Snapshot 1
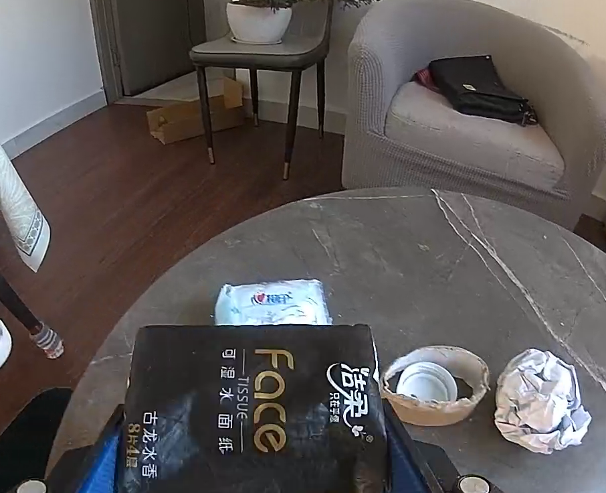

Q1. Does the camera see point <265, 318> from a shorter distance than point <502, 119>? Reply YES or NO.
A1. YES

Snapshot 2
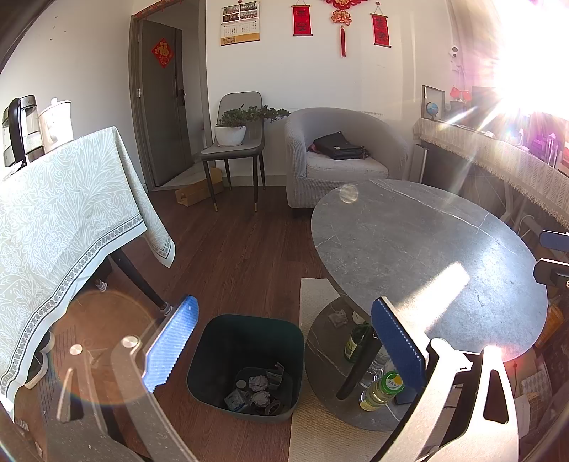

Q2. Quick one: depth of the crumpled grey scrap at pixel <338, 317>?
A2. 60.8 cm

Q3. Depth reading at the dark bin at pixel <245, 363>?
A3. 57.4 cm

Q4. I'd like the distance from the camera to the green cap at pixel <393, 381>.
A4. 30.7 cm

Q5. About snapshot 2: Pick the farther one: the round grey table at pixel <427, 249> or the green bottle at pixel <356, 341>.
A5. the green bottle

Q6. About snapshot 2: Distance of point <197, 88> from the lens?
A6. 211.3 cm

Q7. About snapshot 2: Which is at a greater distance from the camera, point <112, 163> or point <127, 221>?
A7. point <127, 221>

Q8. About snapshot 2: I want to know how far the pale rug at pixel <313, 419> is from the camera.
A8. 44.2 cm

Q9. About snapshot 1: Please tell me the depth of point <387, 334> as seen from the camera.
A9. 22.7 cm

